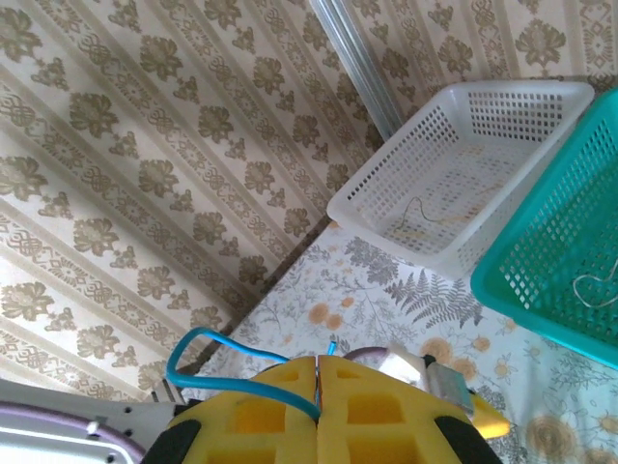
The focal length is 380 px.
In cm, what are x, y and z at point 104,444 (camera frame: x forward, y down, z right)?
(26.2, 14.9, -14.6)

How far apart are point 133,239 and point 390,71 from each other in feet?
1.974

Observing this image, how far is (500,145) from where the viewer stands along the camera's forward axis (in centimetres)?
66.2

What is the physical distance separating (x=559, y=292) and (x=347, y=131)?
546mm

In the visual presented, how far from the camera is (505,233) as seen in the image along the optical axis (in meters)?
0.417

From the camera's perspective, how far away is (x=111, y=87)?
22.97 inches

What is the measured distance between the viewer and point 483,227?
0.461 meters

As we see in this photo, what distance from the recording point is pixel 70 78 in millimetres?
552

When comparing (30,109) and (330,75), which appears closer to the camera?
(30,109)

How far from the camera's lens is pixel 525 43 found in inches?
21.45

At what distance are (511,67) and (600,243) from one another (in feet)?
1.002

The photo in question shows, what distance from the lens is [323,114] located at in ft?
2.641

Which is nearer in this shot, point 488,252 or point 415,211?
point 488,252

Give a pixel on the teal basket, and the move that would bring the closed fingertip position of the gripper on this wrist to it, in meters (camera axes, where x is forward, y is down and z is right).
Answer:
(560, 262), offset (0.364, 0.002, 0.303)

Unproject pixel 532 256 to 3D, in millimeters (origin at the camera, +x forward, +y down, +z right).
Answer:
(434, 29, 256)

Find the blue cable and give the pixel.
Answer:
(191, 334)

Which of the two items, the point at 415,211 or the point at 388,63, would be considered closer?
the point at 415,211

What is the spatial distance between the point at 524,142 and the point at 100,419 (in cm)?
68.5

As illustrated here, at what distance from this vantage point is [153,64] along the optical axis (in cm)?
60.7
